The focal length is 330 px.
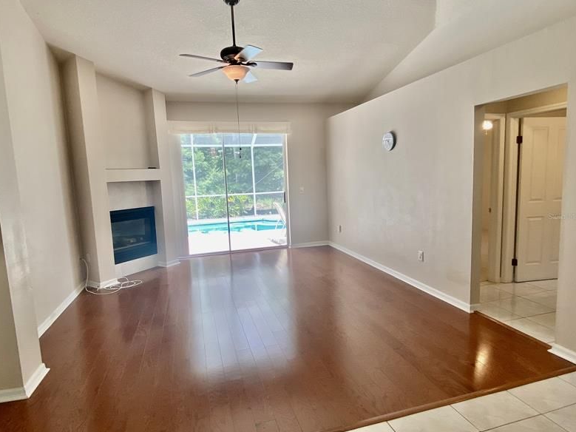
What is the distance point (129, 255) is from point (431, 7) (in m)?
5.04

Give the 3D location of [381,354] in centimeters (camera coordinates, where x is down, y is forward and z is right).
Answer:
(107, 257, 72)

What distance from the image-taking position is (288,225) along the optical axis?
643 cm

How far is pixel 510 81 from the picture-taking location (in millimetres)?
2690

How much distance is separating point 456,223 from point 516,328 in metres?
1.06

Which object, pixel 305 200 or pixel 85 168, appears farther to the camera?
pixel 305 200

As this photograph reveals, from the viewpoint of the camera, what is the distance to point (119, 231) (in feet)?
15.9

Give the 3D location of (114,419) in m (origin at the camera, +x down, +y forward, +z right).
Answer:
(1.19, 1.94, -1.02)

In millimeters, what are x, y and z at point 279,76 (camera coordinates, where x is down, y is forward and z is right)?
(-2056, 4910, -121)

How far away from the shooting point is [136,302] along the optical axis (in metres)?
3.84

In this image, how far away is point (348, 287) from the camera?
414 centimetres

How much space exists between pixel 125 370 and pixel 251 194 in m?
4.09

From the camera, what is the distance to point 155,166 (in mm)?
5251

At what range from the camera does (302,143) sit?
6.28 metres

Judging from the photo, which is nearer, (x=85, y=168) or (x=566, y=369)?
(x=566, y=369)

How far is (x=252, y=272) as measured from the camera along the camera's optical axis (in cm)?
488

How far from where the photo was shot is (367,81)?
5.38 metres

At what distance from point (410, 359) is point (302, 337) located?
0.88 meters

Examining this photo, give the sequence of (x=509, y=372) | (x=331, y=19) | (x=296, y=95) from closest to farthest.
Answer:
(x=509, y=372), (x=331, y=19), (x=296, y=95)

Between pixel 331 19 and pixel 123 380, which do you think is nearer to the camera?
pixel 123 380

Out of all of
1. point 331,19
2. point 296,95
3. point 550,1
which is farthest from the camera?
point 296,95

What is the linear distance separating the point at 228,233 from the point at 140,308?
2694mm

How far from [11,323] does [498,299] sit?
427 cm
